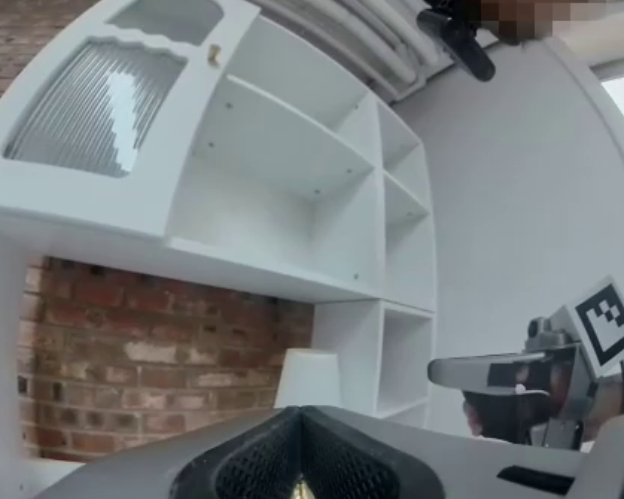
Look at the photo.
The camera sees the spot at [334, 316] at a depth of 56.3 cm.
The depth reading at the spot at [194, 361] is 46.8 cm.
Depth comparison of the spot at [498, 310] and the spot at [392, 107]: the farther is the spot at [392, 107].
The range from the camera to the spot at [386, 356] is 68.0 cm.
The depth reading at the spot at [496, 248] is 79.6 cm.
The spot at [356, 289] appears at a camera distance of 42.2 cm.
